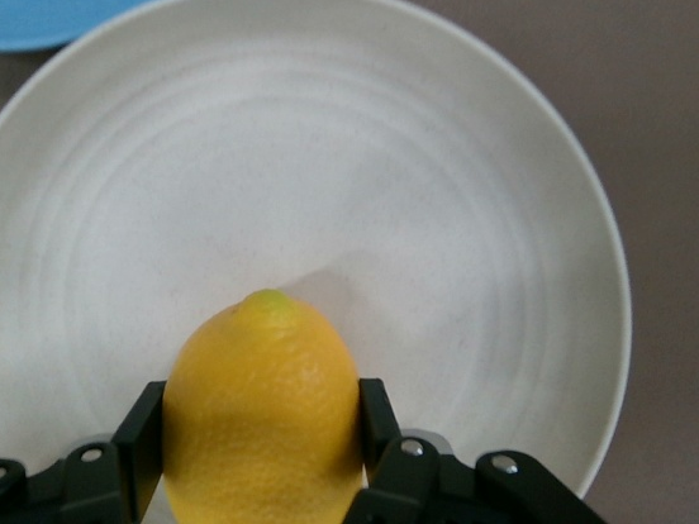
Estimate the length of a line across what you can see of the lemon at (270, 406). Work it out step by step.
True size ≈ 5.5 cm
Edge pixels: (162, 406), (358, 406)
Size in the image = 358 - 162 = 196 px
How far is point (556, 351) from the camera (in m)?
0.165
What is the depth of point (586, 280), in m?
0.155
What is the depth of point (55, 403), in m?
0.170
